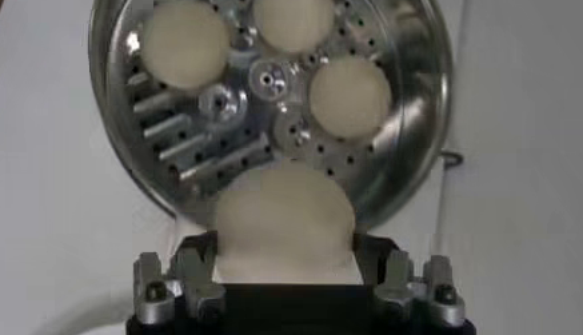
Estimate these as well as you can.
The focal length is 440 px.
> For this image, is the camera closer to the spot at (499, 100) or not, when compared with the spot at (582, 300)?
no
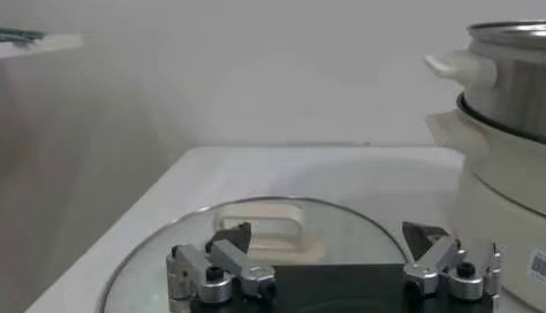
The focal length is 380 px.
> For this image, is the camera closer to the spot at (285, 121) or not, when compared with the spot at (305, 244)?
no
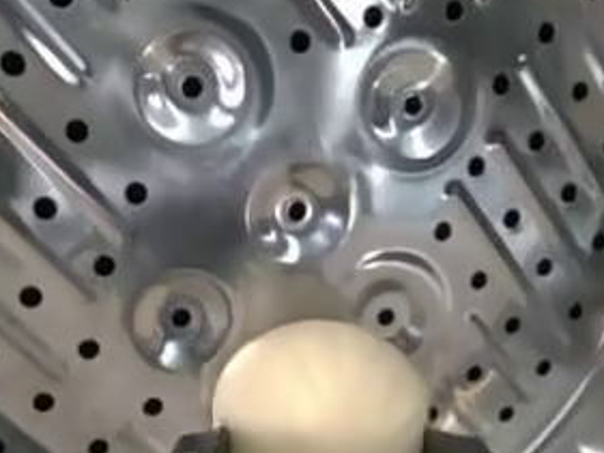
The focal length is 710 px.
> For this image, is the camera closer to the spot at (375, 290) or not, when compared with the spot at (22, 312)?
no
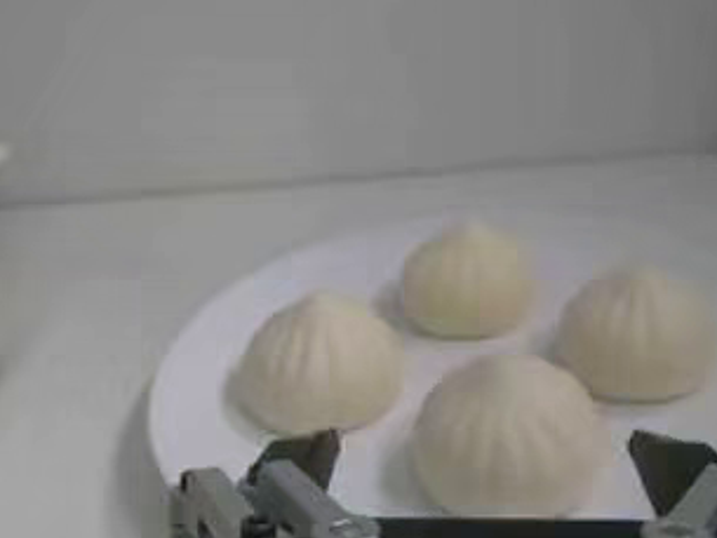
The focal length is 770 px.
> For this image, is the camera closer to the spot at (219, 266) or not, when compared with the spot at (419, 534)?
no
